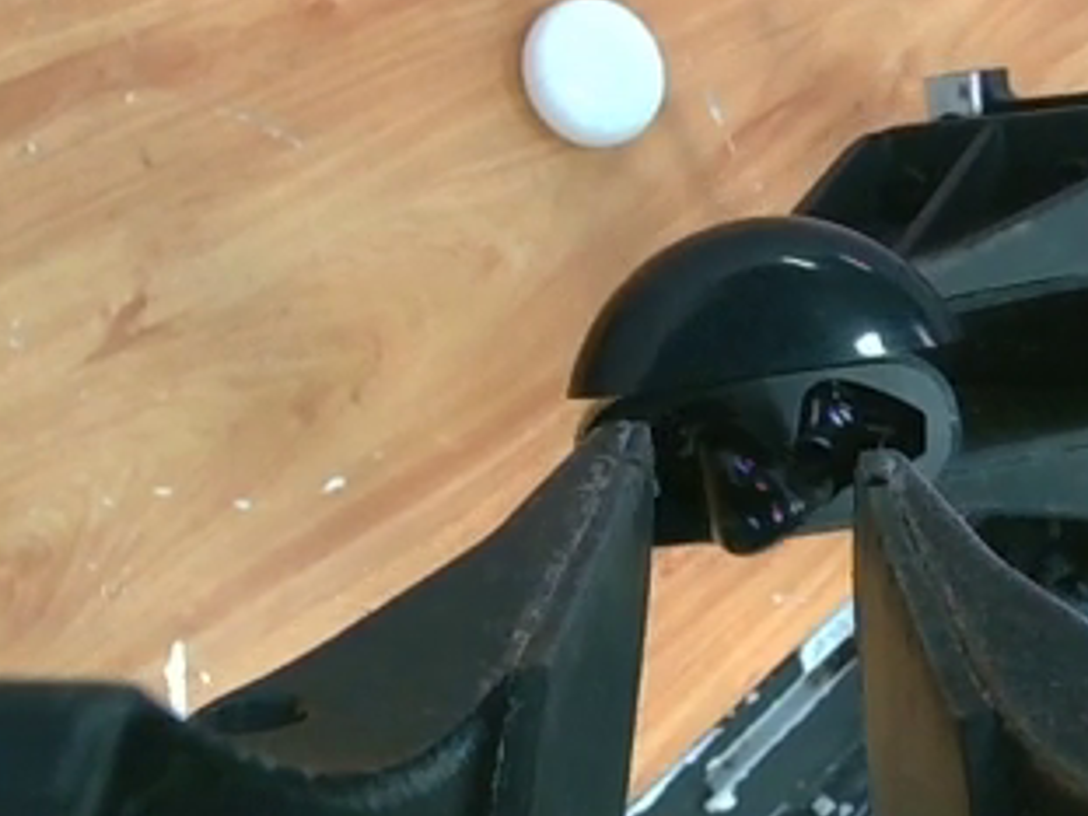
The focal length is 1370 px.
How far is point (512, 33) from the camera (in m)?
0.447
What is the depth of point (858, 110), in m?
0.539
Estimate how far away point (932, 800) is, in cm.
7.8
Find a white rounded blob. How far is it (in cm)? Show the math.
Pixel: (592, 57)
Opposite edges: (526, 71), (662, 71)
Span in the image = 662 - 526 = 136 px
Physical span ≈ 4.7 cm
Distance from the camera = focal length · physical span / span in the image = 1370 · 4.7 / 136 = 47.3 cm
